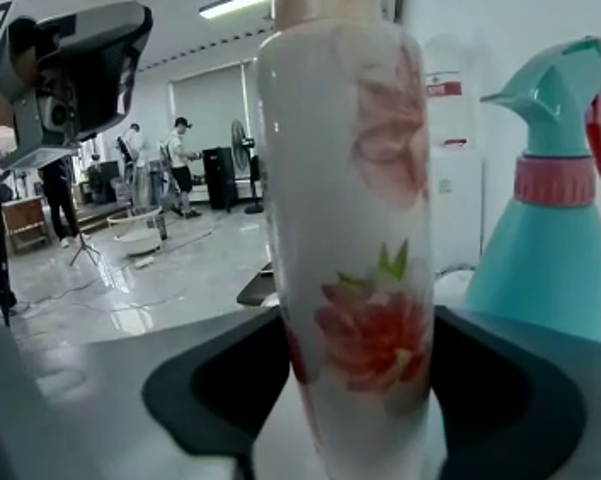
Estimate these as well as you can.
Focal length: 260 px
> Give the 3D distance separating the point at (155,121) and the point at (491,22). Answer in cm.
589.9
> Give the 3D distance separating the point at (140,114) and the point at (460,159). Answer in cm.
618.3
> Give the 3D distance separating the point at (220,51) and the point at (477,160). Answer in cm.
488.8
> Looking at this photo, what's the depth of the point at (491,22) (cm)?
50.9
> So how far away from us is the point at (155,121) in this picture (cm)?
479.8
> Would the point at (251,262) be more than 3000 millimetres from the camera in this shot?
No
